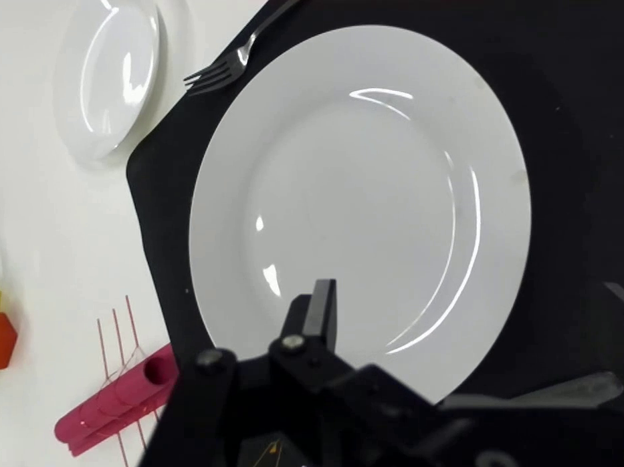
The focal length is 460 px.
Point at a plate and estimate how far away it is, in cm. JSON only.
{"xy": [363, 200], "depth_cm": 28.7}
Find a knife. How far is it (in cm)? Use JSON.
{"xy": [570, 393], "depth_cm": 22.5}
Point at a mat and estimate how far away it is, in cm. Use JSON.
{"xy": [167, 170], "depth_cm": 40.5}
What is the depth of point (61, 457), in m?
0.466
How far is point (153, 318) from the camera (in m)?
0.401
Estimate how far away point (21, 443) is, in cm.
51.6
